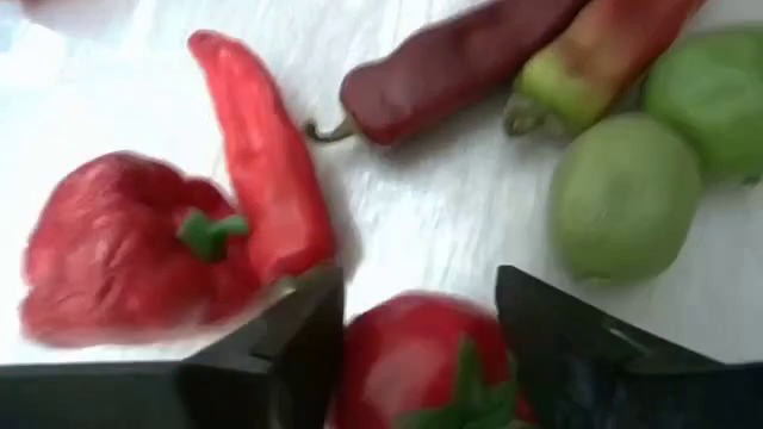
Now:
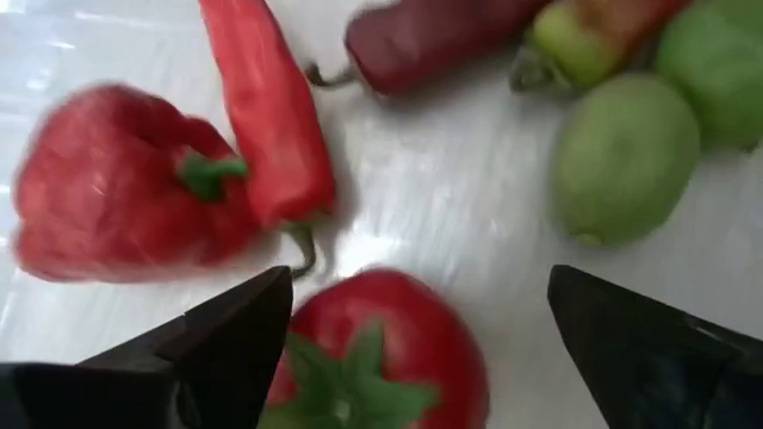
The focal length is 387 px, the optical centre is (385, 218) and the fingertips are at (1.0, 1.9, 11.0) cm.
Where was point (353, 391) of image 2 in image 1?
out of view
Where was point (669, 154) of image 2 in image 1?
[668, 192]
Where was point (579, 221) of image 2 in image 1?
[585, 263]
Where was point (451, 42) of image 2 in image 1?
[443, 93]
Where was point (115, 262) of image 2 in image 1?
[115, 327]
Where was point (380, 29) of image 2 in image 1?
[375, 84]
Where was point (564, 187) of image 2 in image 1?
[565, 228]
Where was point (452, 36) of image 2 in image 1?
[444, 88]
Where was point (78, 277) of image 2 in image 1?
[78, 343]
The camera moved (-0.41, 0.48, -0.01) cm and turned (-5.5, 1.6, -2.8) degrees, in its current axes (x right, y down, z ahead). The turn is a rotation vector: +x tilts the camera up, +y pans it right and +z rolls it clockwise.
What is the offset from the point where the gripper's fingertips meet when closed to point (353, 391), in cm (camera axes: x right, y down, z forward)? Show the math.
Match in image 1: out of view, so can't triangulate
Estimated depth: about 10.0 cm
Right of the camera = (x - centre x) * depth / focal length = (353 - 385) * 10.0 / 387 = -0.8 cm
Down from the camera = (y - centre y) * depth / focal length = (391 - 218) * 10.0 / 387 = 4.5 cm
From the fingertips = (right, down, depth) - fingertips = (-0.8, 4.5, 10.0) - (1.0, 1.9, 11.0) = (-1.8, 2.6, -1.0) cm
Would the fingertips close on that exact spot? no
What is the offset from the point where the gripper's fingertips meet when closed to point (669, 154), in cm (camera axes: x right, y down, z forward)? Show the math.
Match in image 1: (668, 192)
Lens distortion: small
With the camera's turn undone = (668, 192) rotated by (5.5, -1.6, 2.8) degrees = (656, 169)
Parallax in y = 169 - 154 = 15 px
Pixels from centre = 169 - 218 = -49 px
Depth = (focal length * move down - pixels from centre * move ahead) / parallax = (387 * 0.48 - (-49) * (-0.01)) / 15 = (185.76 - 0.49) / 15 = 185.27 / 15 = 12.4 cm
Right of the camera = (x - centre x) * depth / focal length = (669 - 385) * 12.4 / 387 = 9.1 cm
Down from the camera = (y - centre y) * depth / focal length = (154 - 218) * 12.4 / 387 = -2.1 cm
From the fingertips = (right, down, depth) - fingertips = (9.1, -2.1, 12.4) - (1.0, 1.9, 11.0) = (8.1, -4.0, 1.4) cm
Would the fingertips close on that exact spot? no
